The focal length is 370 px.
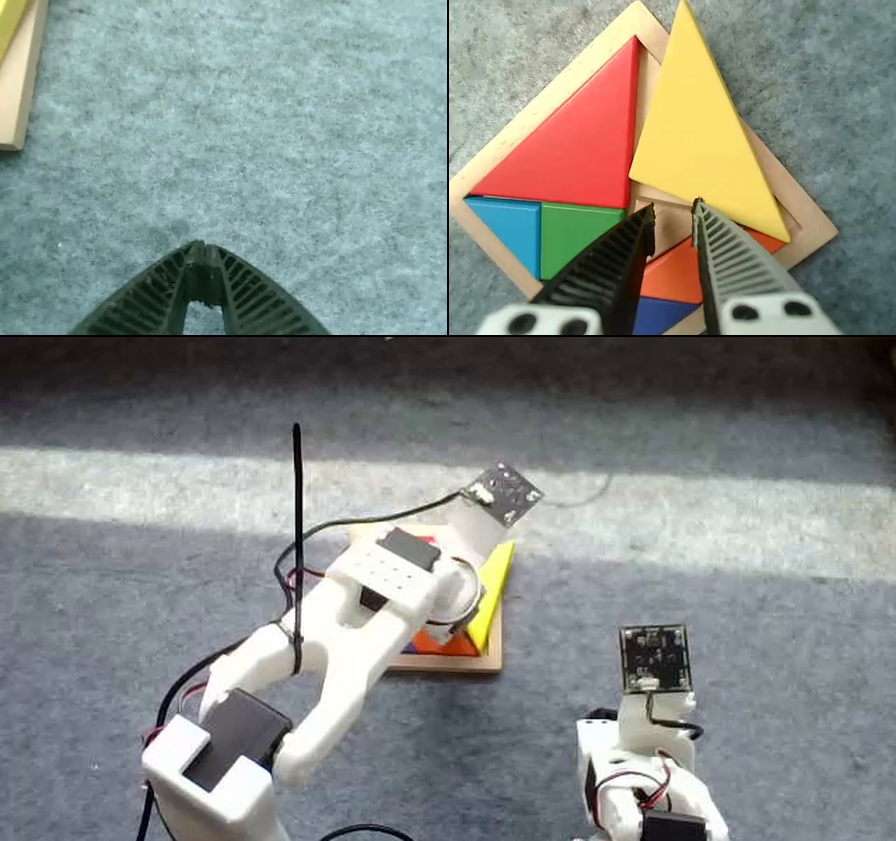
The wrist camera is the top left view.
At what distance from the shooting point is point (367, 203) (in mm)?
150

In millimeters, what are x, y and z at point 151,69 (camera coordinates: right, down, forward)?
(-30, -41, 159)

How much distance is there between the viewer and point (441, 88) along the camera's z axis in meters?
0.165

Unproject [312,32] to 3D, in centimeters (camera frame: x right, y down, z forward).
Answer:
(3.9, -5.9, 16.8)

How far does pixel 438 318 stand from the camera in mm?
140

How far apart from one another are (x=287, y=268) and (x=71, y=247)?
0.265 feet

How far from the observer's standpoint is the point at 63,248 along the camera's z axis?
13.8 cm

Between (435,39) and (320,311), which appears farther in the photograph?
(435,39)

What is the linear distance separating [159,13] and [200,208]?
0.087 metres

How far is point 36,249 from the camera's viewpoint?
138 mm

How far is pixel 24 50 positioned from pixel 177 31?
60 millimetres

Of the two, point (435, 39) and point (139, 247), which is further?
point (435, 39)

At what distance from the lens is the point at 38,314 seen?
13.2cm

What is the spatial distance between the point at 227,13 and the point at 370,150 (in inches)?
3.36

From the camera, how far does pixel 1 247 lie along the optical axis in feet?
0.450

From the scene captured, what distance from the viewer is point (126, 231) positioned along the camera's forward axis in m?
0.141

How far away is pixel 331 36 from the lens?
0.168 m

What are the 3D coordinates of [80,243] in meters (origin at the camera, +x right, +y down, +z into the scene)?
(-0.053, 0.028, 0.139)

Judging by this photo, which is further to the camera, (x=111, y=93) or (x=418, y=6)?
(x=418, y=6)

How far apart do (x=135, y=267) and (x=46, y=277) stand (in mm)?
31
